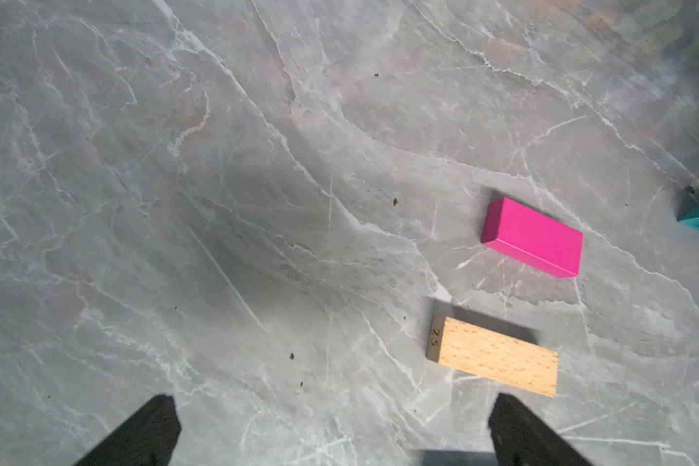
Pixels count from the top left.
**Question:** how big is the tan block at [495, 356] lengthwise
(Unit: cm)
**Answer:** 7.8 cm

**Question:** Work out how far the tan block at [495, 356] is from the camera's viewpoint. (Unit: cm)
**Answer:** 18.6 cm

